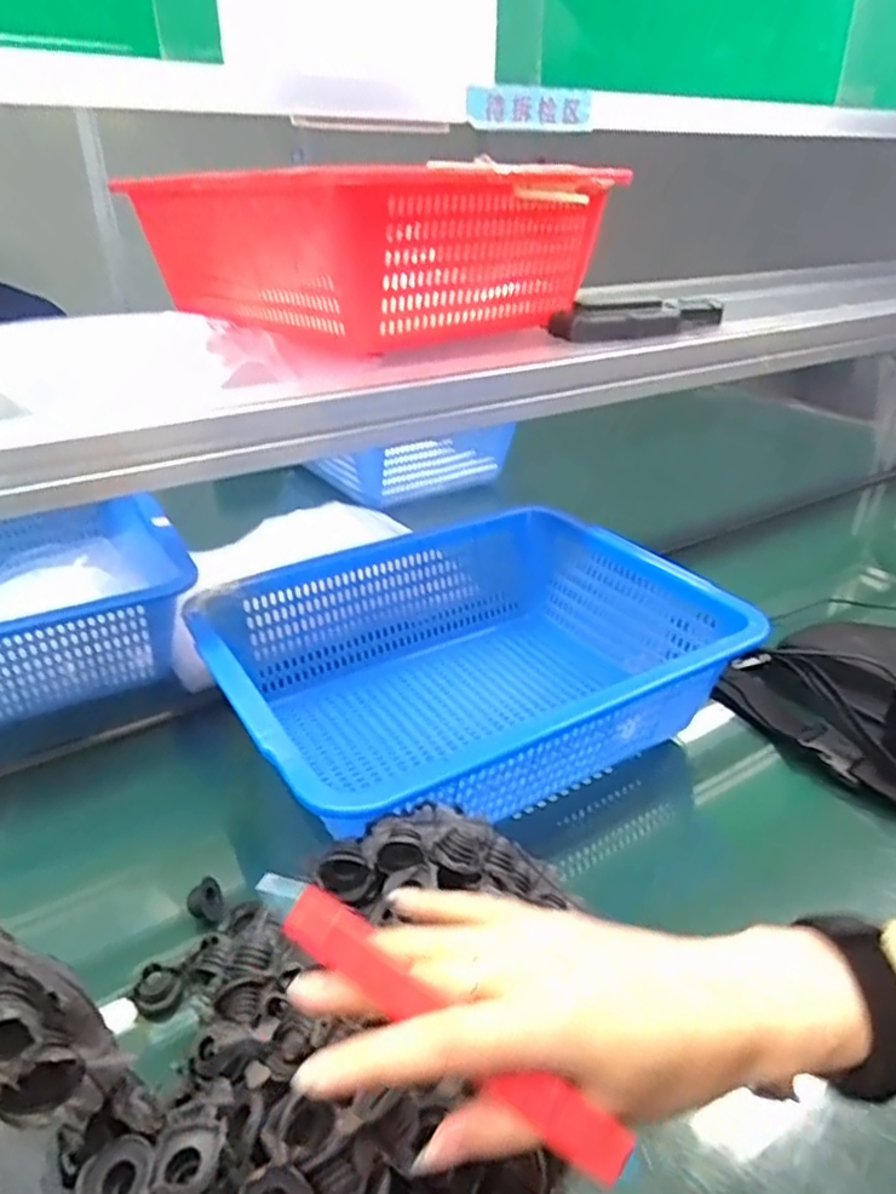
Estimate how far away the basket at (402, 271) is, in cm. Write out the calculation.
Edge pixels: (108, 187), (633, 173)
True span across the view ≈ 44.9 cm
Apparent span = sqrt((633 - 108)^2 + (187 - 173)^2) = 525 px
Focal length ≈ 750 px
Depth = focal length * true span / apparent span = 750 * 44.9 / 525 = 64.1 cm
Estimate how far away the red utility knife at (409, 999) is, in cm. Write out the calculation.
Edge pixels: (261, 879), (624, 1168)
True span across the view ≈ 16.0 cm
Apparent span = sqrt((624 - 261)^2 + (1168 - 879)^2) = 464 px
Depth = focal length * true span / apparent span = 750 * 16.0 / 464 = 25.9 cm
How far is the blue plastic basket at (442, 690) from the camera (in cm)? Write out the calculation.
Edge pixels: (251, 739), (756, 608)
True span across the view ≈ 44.0 cm
Apparent span = sqrt((756 - 251)^2 + (739 - 608)^2) = 522 px
Depth = focal length * true span / apparent span = 750 * 44.0 / 522 = 63.2 cm
